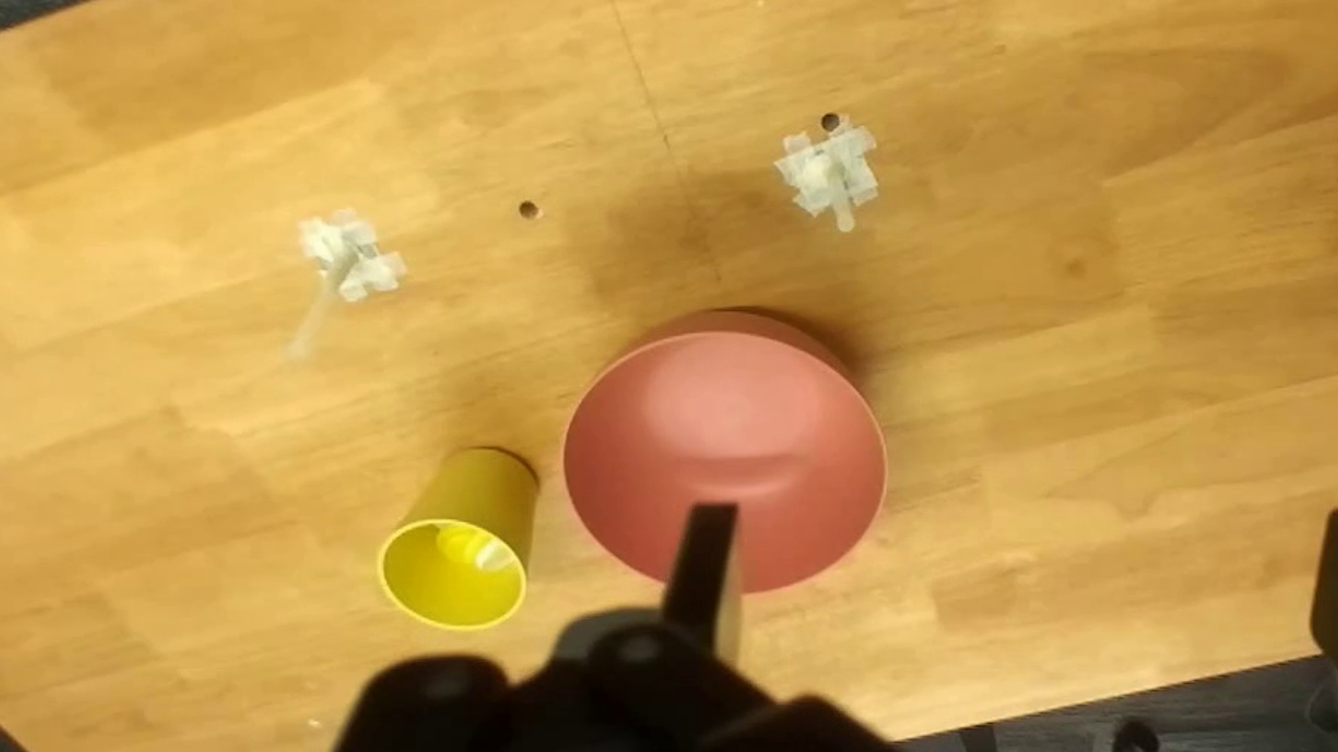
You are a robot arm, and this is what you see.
Input: Looking at this photo, what's the depth of the pink bowl? (in cm) Leave out the unit.
Output: 61.2
Input: For a two-finger grasp, how wide is the pink bowl? (in cm) Leave out the unit.
Output: 16.4
Input: What's the yellow cup's width? (in cm) Leave out the unit.
Output: 7.7
Input: distance from camera to the yellow cup? (in cm) Leave out the unit.
Output: 62.0
